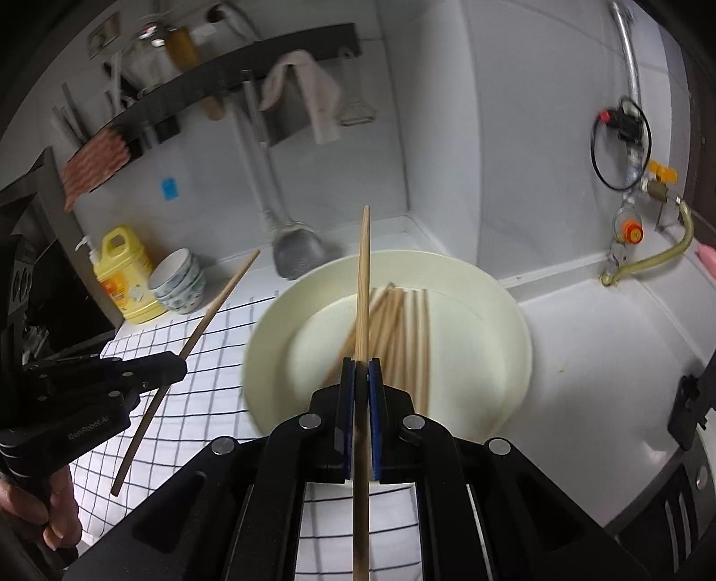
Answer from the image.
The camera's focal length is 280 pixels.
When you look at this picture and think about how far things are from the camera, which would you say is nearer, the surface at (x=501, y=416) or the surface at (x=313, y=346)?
The surface at (x=501, y=416)
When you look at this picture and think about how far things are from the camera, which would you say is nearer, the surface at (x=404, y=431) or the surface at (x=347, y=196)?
The surface at (x=404, y=431)
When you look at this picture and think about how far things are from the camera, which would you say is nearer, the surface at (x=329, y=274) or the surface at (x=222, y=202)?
The surface at (x=329, y=274)
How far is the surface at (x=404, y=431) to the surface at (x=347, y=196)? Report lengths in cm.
49.2 cm
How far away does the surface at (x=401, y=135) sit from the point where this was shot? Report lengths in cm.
43.5 cm
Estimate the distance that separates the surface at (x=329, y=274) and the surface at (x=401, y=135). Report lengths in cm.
30.4 cm
